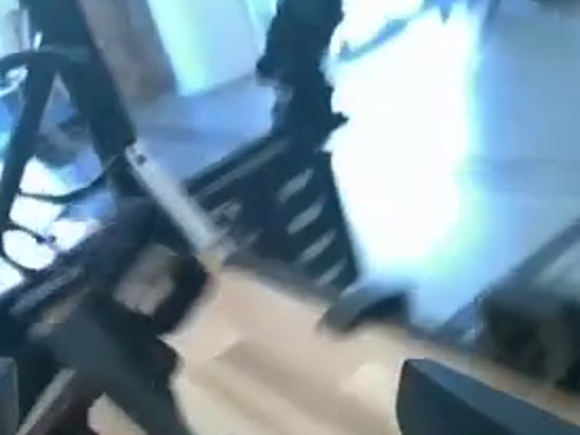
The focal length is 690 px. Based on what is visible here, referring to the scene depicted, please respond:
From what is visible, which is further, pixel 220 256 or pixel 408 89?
pixel 408 89

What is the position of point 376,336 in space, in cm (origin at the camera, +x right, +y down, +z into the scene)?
(5.5, 7.9, 46.3)

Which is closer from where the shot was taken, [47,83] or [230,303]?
[230,303]

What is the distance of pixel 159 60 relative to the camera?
12.535 ft

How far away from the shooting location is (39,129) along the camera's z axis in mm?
608

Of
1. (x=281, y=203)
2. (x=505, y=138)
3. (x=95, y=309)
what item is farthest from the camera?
(x=505, y=138)

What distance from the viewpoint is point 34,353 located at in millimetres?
241

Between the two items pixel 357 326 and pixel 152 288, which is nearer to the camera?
pixel 152 288

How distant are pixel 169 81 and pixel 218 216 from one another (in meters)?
3.292

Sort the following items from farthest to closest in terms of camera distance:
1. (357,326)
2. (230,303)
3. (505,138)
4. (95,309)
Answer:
(505,138) → (230,303) → (357,326) → (95,309)

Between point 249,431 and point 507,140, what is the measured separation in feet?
8.408

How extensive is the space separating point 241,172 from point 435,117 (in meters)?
2.603

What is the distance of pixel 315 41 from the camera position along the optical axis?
0.776 metres

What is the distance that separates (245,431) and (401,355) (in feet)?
0.352

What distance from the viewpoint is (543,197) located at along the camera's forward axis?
91.58 inches

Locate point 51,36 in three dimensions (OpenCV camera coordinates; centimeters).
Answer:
(-20.4, -15.6, 57.3)

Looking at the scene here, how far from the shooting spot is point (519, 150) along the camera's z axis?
8.797 feet

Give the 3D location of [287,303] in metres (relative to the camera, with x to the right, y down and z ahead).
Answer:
(-0.003, 0.066, 0.532)

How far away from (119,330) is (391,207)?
2.360 m

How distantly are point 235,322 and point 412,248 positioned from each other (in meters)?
1.788

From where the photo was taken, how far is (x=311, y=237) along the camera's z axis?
0.806 m

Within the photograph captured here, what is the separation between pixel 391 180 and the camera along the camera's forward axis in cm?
280.1

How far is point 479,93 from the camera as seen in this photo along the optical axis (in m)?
3.352
